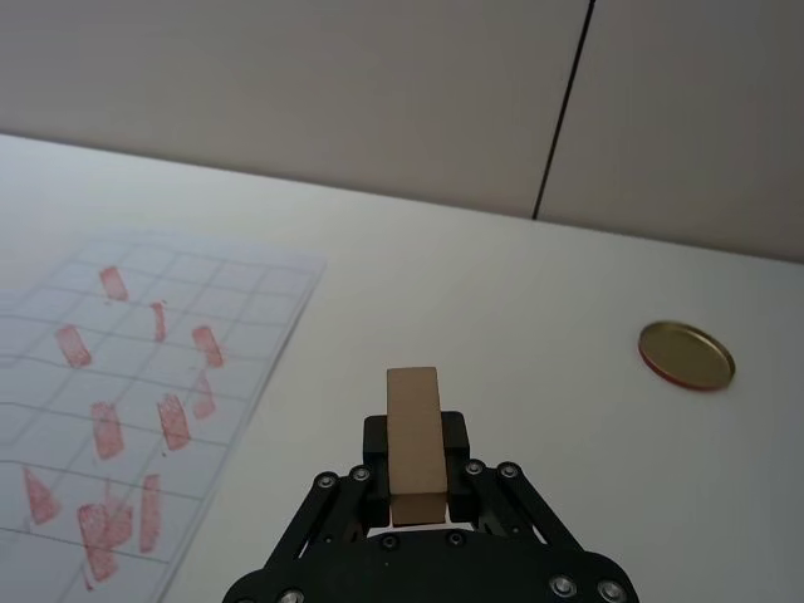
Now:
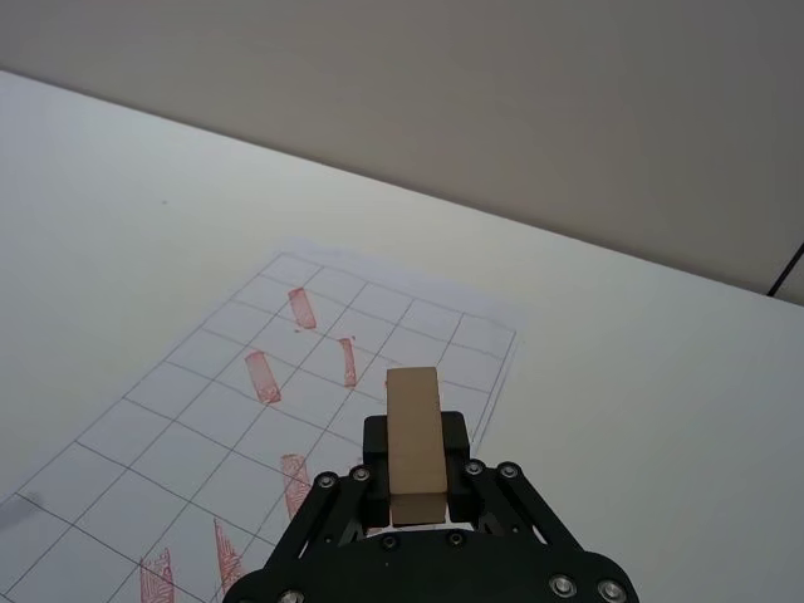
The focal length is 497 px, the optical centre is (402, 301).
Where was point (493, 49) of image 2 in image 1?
[264, 35]
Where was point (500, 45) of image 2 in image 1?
[269, 31]
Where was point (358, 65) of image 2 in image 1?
[150, 59]
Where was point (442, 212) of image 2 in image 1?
[252, 187]
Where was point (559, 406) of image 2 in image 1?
[346, 327]
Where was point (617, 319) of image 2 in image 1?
[400, 254]
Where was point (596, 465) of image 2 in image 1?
[372, 366]
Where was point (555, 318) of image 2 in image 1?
[347, 260]
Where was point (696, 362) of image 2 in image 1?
[461, 277]
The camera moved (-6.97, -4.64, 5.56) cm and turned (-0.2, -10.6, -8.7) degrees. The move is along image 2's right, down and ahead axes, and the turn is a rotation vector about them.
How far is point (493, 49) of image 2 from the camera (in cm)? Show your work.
In image 1: (264, 35)
Lens distortion: small
Corrected for the turn = (264, 35) rotated by (0.2, 10.6, 8.7) degrees = (399, 29)
Disparity in x = 399 - 493 = -94 px
Pixels from centre = 399 - 402 = -3 px
Depth = (focal length × move right - pixels from centre × move ahead) / disparity = (497 × (-6.97) - (-3) × 5.56) / (-94) = (-3464.09 - (-16.68)) / (-94) = -3447.41 / (-94) = 36.7 cm
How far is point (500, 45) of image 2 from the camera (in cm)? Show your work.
In image 1: (269, 31)
Lens distortion: small
Corrected for the turn = (269, 31) rotated by (0.2, 10.6, 8.7) degrees = (404, 25)
Disparity in x = 404 - 500 = -96 px
Pixels from centre = 404 - 402 = 2 px
Depth = (focal length × move right - pixels from centre × move ahead) / disparity = (497 × (-6.97) - 2 × 5.56) / (-96) = (-3464.09 - 11.12) / (-96) = -3475.21 / (-96) = 36.2 cm
